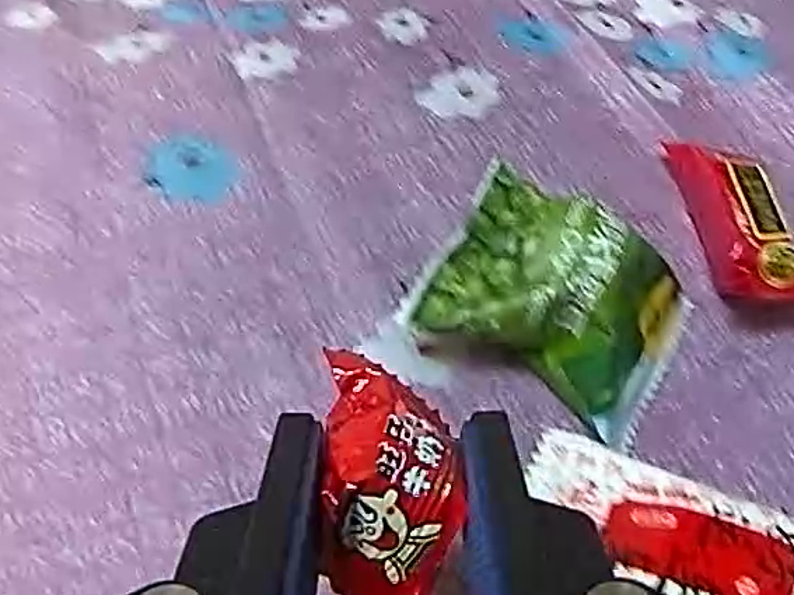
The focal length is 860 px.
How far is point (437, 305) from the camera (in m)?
0.192
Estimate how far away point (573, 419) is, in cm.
18.8
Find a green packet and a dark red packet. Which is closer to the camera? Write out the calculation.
Green packet: at (549, 277), depth ≈ 18.8 cm
Dark red packet: at (394, 499), depth ≈ 11.0 cm
Depths: 11.0 < 18.8
Closer to the camera: dark red packet
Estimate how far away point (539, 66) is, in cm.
28.4
